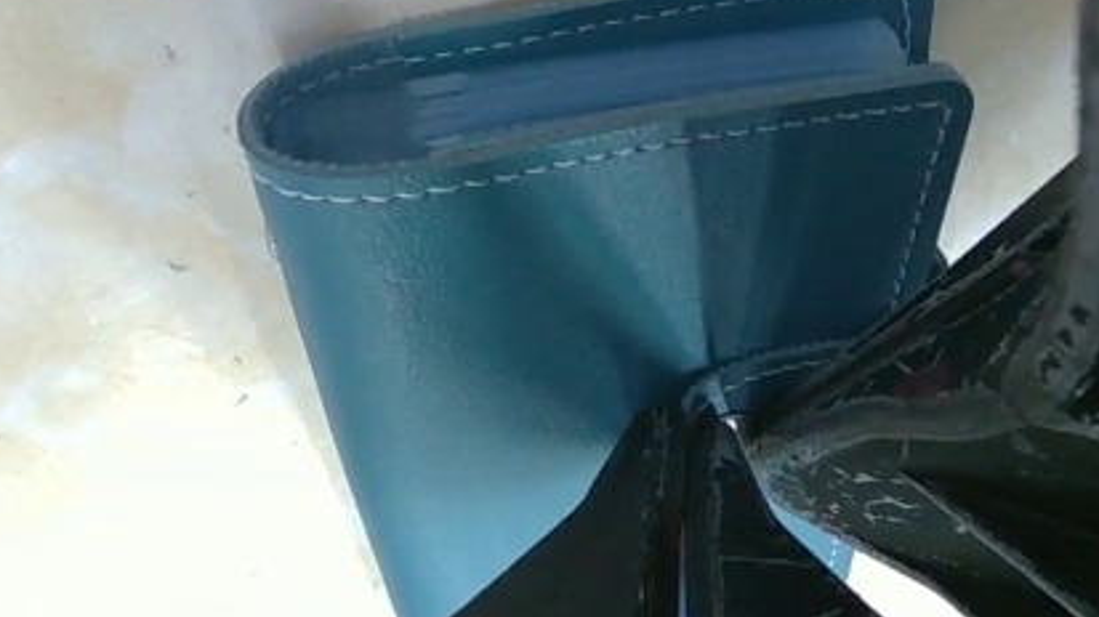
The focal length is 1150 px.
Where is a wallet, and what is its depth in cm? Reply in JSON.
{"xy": [600, 187], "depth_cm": 11.6}
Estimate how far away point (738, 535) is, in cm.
10.1
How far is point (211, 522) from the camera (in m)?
0.163
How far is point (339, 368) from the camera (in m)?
0.125
